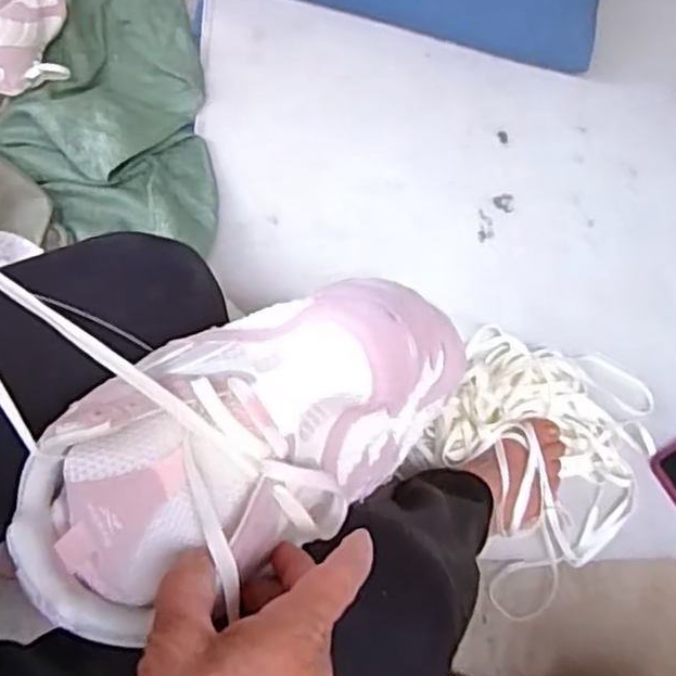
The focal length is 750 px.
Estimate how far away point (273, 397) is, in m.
0.338
